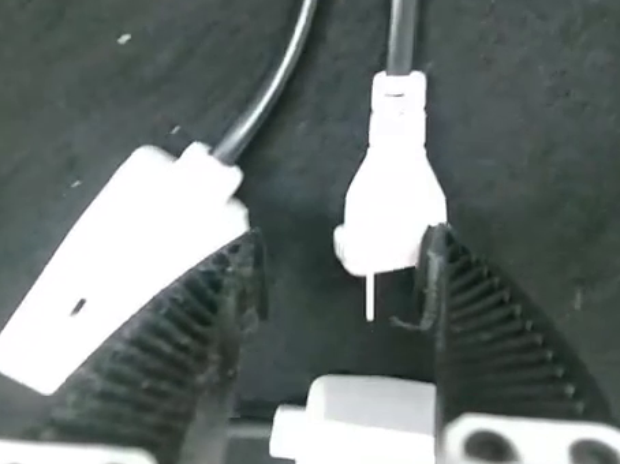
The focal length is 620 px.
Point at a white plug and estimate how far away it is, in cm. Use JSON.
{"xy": [396, 198], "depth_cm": 12.5}
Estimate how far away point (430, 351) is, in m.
0.14
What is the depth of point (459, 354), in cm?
9.3
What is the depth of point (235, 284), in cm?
11.0
